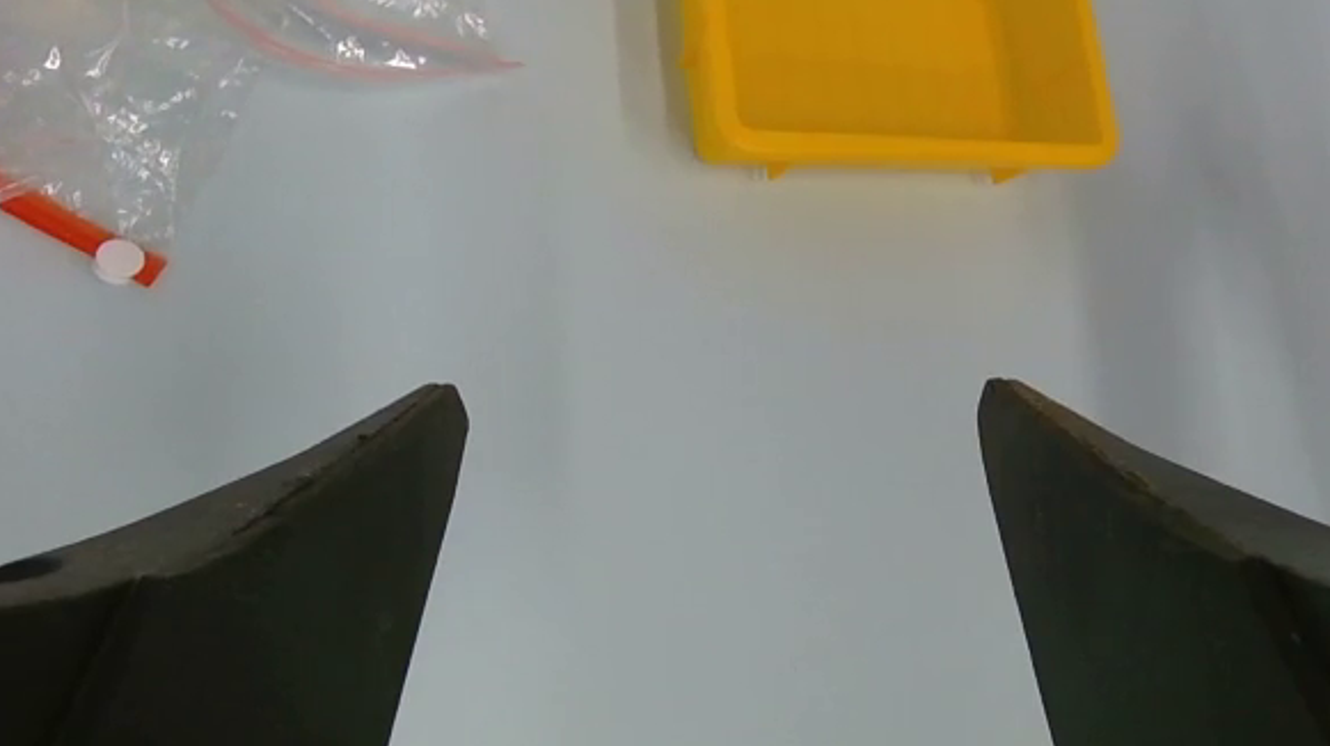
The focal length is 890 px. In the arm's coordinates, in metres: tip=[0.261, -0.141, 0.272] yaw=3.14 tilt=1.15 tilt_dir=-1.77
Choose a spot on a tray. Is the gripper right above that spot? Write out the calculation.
Tray: at (905, 37)
Where the gripper would land: (484, 449)
Error right in the picture ≈ 0.223 m
Error up in the picture ≈ 0.233 m
Picture right, in the arm's axes = (cos(yaw), sin(yaw)) = (cos(3.14), sin(3.14)) = (-1.000, 0.002)
Picture up, in the arm's axes = (-sin(yaw), cos(yaw)) = (-0.002, -1.000)
Move = error right × picture right + error up × picture up = 0.223 × (-1.000, 0.002) + 0.233 × (-0.002, -1.000) = (-0.223, -0.233) m
Goal = tip + move = (0.261, -0.141) + (-0.223, -0.233) = (0.038, -0.374) m
Distance to move = √((-0.223)² + (-0.233)²) = 0.323 m
Lined up (within 0.02 m)? 0.323 ≥ 0.02, so no
